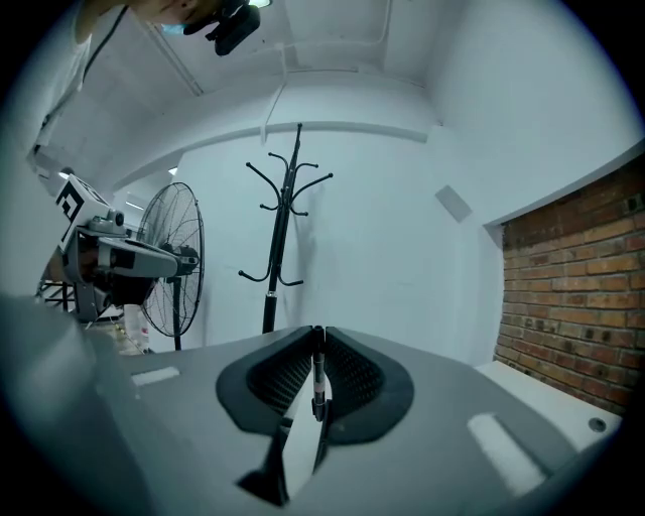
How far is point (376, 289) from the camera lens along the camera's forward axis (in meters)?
0.76

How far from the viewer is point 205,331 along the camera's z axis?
803 millimetres

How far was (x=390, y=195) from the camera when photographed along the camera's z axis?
0.83m

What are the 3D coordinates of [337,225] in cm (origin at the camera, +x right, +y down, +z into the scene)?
(8.9, -16.0, 83.4)

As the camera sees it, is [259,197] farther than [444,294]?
Yes

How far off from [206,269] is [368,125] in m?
1.50

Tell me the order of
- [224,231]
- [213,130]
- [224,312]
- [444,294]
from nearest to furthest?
[444,294] < [224,312] < [224,231] < [213,130]

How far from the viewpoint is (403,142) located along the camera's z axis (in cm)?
88.7

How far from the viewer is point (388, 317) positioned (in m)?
0.73

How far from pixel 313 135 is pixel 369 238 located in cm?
85.9

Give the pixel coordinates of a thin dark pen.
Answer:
(317,381)

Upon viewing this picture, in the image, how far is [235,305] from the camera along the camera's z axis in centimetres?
80.7

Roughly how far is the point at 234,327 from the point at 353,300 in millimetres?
712

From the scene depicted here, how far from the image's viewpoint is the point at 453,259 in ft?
2.42

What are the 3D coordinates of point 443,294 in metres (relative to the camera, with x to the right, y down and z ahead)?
(0.696, 0.231, 0.713)

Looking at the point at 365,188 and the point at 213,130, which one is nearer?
the point at 365,188

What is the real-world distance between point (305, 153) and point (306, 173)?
17.9 centimetres

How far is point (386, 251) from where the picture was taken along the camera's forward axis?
0.79 metres
